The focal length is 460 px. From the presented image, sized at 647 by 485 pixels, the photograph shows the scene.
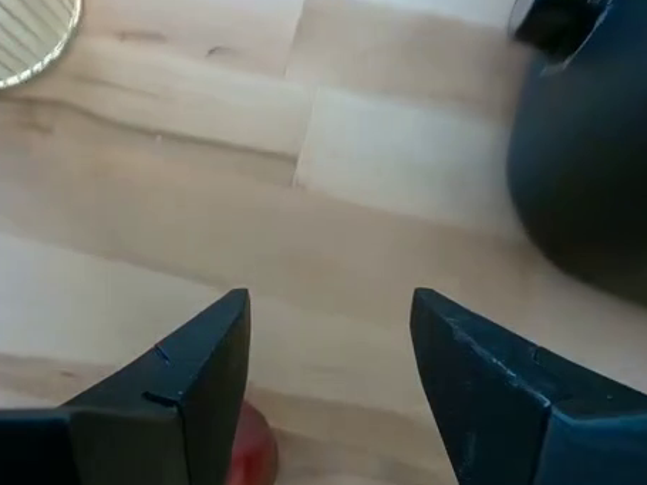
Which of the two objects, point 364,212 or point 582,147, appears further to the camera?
point 364,212

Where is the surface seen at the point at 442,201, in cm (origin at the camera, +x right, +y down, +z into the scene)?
(4.8, -1.7, 19.2)

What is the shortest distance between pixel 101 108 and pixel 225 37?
2.47 inches

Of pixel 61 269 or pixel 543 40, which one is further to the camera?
pixel 61 269

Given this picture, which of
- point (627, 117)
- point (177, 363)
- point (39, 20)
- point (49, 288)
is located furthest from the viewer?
point (39, 20)

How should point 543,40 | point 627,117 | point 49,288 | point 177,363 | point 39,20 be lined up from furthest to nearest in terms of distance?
point 39,20 → point 49,288 → point 543,40 → point 627,117 → point 177,363

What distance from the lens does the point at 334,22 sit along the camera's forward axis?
20.5 cm

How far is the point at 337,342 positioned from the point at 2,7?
20.9 centimetres

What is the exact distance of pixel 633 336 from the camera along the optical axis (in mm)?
185

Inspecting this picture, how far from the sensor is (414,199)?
0.192 metres

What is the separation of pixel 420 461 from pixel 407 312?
55 millimetres

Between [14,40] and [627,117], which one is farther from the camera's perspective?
[14,40]

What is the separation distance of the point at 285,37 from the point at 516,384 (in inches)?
7.11

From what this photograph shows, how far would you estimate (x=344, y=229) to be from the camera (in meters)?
0.189

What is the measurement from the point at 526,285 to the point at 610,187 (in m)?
0.066

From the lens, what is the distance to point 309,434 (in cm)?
17.5

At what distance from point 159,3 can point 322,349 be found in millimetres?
169

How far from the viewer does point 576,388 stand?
65mm

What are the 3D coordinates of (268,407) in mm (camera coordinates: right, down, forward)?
(-21, 63, 176)

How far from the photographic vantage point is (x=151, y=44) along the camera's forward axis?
0.661 ft

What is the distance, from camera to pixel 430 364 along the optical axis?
0.096 meters

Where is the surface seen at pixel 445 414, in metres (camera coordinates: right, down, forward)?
(0.023, 0.033, 0.090)

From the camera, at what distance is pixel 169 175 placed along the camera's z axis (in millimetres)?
191
